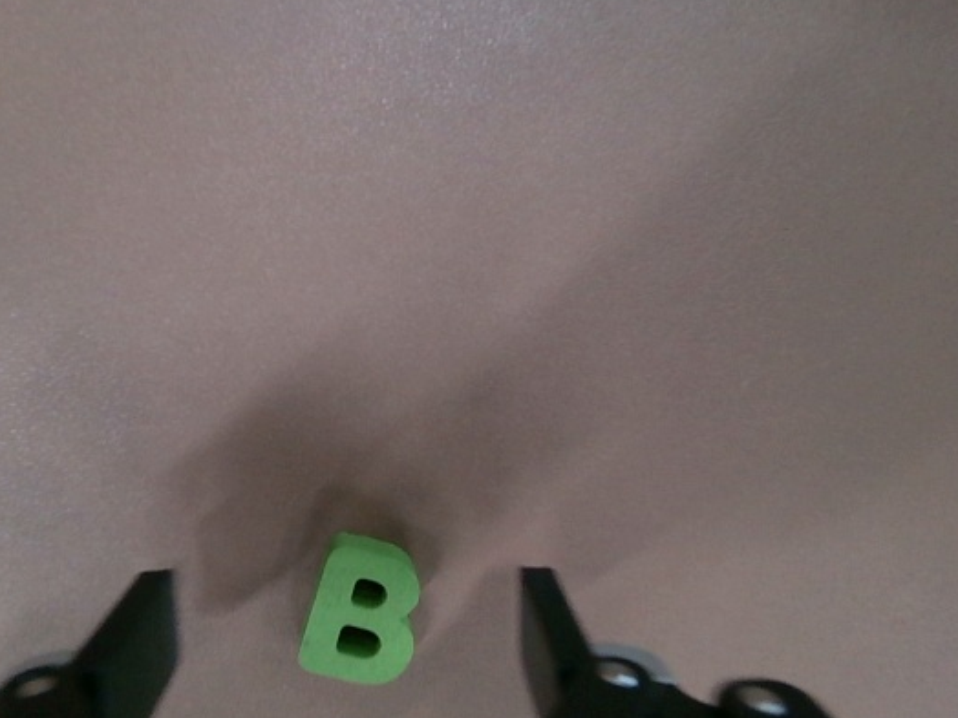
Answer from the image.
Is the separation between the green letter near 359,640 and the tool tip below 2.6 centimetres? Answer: Yes
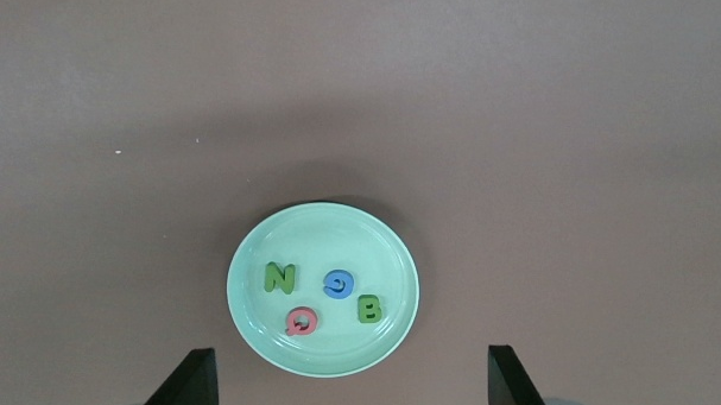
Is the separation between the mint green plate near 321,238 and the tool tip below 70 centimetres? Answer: Yes
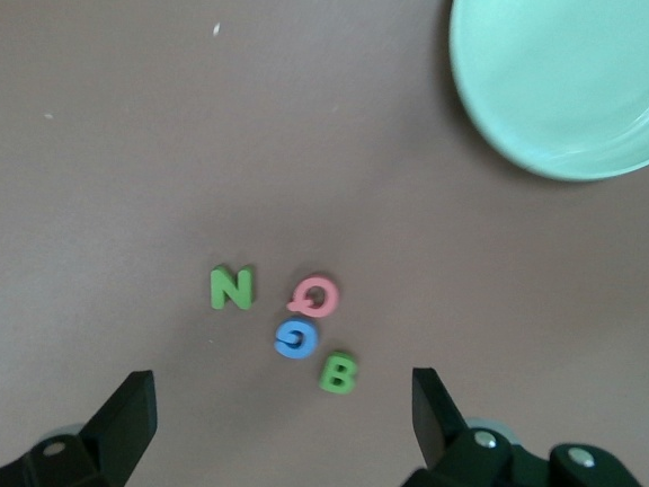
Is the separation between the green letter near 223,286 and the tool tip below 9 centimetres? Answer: No
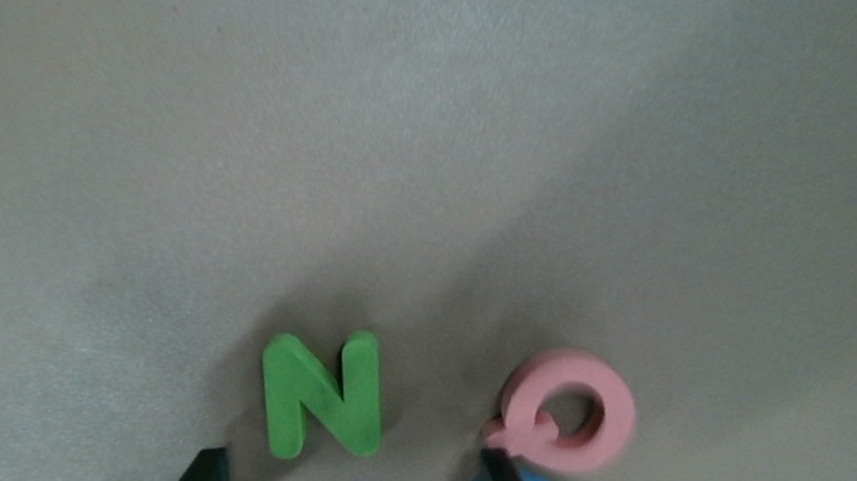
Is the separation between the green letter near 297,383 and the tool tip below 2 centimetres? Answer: No
